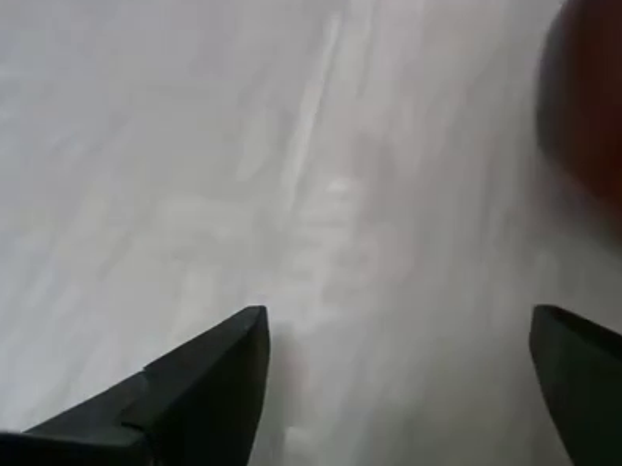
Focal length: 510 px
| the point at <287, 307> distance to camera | 12.3 cm |
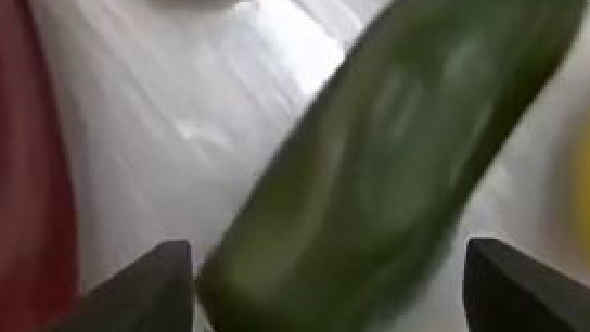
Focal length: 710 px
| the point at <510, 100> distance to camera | 14.6 cm |
